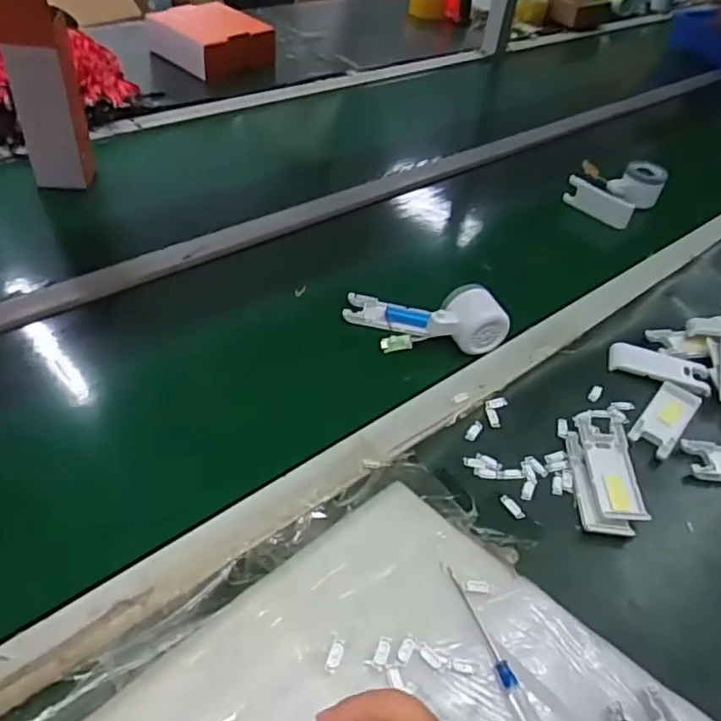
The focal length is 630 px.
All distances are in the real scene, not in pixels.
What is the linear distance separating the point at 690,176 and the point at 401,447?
3.375ft

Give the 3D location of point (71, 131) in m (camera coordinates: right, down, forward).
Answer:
(-0.355, -0.281, 0.776)

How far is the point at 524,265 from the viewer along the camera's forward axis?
3.081ft

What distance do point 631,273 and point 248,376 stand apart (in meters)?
0.500

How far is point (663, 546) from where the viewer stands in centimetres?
53.2

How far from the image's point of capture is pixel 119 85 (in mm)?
1037

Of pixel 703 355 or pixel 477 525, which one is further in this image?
pixel 703 355

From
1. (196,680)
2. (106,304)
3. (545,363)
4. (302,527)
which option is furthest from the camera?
(106,304)

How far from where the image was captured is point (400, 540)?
0.491m

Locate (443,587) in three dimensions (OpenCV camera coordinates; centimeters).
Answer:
(6.1, 16.8, 46.5)

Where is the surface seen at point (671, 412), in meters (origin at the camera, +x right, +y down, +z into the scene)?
(0.309, 0.051, 0.626)

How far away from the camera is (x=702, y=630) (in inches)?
19.67

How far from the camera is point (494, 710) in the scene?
1.332 feet

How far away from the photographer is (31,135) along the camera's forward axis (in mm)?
764

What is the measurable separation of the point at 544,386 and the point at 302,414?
0.300m

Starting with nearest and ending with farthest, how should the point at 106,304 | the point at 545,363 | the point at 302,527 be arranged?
the point at 302,527 < the point at 545,363 < the point at 106,304

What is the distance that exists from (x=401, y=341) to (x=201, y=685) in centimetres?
37.0

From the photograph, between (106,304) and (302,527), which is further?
(106,304)

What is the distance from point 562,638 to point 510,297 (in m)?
0.546

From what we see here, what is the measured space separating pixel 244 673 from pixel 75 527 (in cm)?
47.1

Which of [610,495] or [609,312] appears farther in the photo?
[609,312]

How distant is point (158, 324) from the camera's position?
2.722ft

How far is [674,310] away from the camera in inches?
29.33
